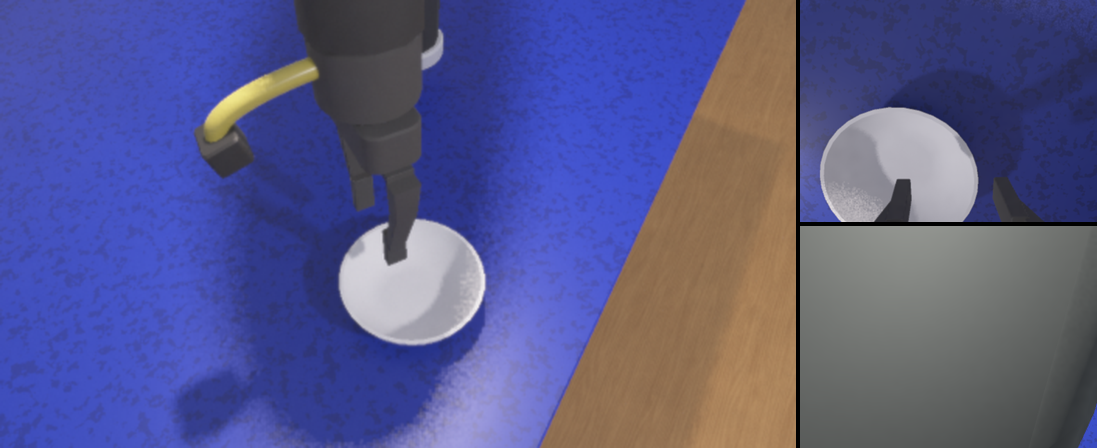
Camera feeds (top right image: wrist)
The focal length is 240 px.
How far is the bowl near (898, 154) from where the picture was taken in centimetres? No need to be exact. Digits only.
22

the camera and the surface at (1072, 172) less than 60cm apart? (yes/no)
Yes.

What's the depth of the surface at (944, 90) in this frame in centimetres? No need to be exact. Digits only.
20

